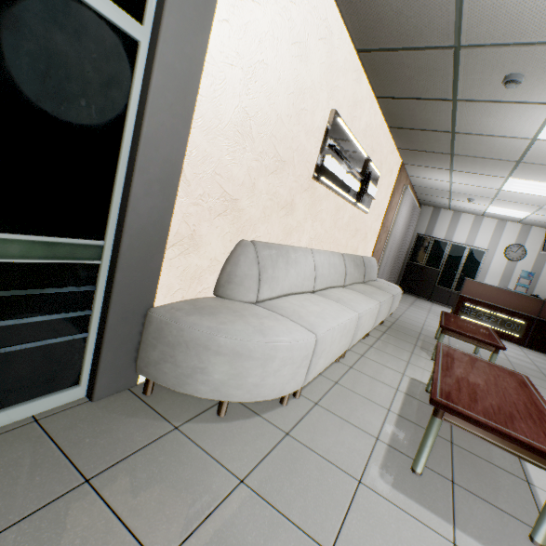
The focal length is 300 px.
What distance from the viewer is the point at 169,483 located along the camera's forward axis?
1437mm

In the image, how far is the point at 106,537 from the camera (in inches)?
45.7

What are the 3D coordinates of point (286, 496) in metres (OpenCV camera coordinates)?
(0.07, 1.14, 1.52)

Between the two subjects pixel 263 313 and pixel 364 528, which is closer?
pixel 364 528

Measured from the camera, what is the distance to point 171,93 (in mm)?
1605

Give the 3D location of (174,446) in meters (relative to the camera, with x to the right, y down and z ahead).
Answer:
(-0.54, 0.95, 1.65)

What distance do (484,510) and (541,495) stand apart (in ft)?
2.14

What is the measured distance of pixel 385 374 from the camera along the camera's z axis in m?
3.32

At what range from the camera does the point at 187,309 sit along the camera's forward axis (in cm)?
194

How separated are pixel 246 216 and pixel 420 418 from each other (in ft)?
7.65

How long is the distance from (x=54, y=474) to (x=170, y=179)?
1.55 metres

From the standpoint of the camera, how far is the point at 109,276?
1709mm

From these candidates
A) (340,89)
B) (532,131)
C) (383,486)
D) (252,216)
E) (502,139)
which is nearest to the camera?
(383,486)

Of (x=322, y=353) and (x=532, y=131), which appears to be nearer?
(x=322, y=353)

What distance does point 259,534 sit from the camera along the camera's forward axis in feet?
4.30

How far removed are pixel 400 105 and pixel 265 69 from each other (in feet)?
9.03

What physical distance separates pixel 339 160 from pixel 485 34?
165cm

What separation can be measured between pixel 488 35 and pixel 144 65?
2829 millimetres

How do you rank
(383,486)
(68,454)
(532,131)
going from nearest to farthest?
(68,454) < (383,486) < (532,131)

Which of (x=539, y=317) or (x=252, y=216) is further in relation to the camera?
(x=539, y=317)

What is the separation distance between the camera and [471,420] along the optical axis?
1705mm

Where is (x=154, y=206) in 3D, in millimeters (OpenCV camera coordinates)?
(-683, -389, 1737)

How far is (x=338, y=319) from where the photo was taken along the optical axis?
2.72 m
